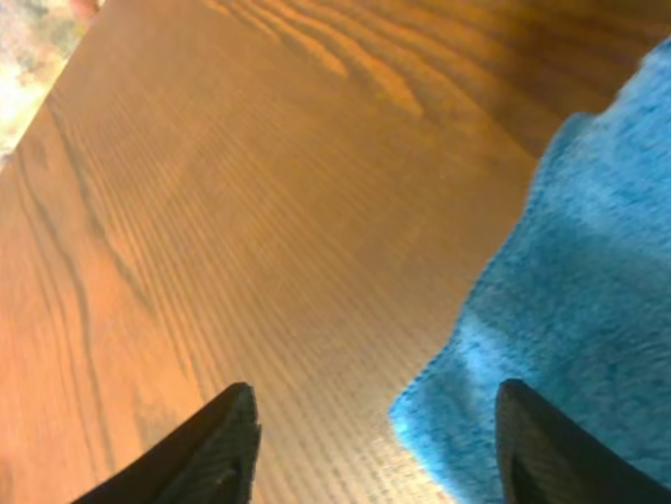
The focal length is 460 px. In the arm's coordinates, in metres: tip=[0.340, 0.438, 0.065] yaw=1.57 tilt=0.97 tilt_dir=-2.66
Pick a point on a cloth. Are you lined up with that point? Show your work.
Cloth: at (642, 307)
Spot straight below the gripper: (422, 420)
Offset right in the image: about 0.052 m
Offset up in the image: about 0.022 m
Image right, in the arm's axes = (cos(yaw), sin(yaw)) = (cos(1.57), sin(1.57)) = (0.001, 1.000)
Image up, in the arm's axes = (-sin(yaw), cos(yaw)) = (-1.000, 0.001)
Move = offset right * image right + offset up * image up = 0.052 * (0.001, 1.000) + 0.022 * (-1.000, 0.001) = (-0.022, 0.052) m
New position = tip + move = (0.340, 0.438) + (-0.022, 0.052) = (0.318, 0.490) m
Distance to move = sqrt((-0.022)^2 + 0.052^2) = 0.056 m
Lined up (within 0.02 m)? 0.056 >= 0.02, so no
